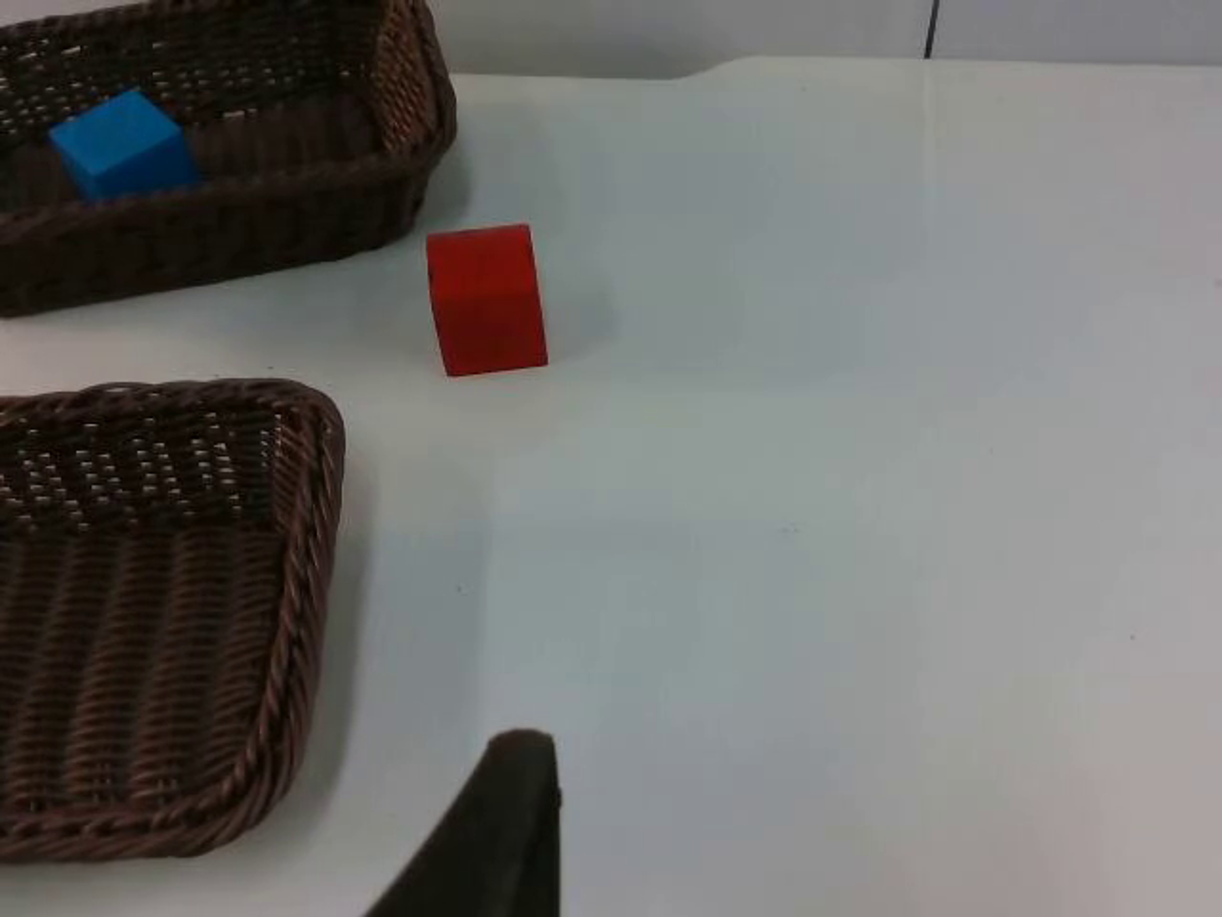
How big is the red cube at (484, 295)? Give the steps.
Actual size ≈ 6.7 cm
Opposite edges: (476, 230), (494, 372)
Apparent size = sqrt((494 - 476)^2 + (372 - 230)^2) = 143 px
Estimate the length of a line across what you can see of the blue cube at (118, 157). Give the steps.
Actual size ≈ 5.8 cm
Opposite edges: (73, 179), (180, 128)
Apparent size = sqrt((180 - 73)^2 + (179 - 128)^2) = 119 px
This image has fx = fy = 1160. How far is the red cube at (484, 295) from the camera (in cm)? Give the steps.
Distance from the camera = focal length * actual size / apparent size = 1160 * 6.7 / 143 = 54.3 cm
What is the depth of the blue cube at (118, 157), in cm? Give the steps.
Distance from the camera = focal length * actual size / apparent size = 1160 * 5.8 / 119 = 56.5 cm
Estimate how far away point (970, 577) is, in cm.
46.8
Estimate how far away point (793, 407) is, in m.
0.534
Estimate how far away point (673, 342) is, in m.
0.566
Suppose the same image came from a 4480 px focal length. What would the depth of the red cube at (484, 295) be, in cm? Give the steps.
Distance from the camera = focal length * actual size / apparent size = 4480 * 6.7 / 143 = 209.9 cm
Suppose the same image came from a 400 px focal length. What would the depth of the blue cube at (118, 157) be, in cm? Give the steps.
Distance from the camera = focal length * actual size / apparent size = 400 * 5.8 / 119 = 19.5 cm
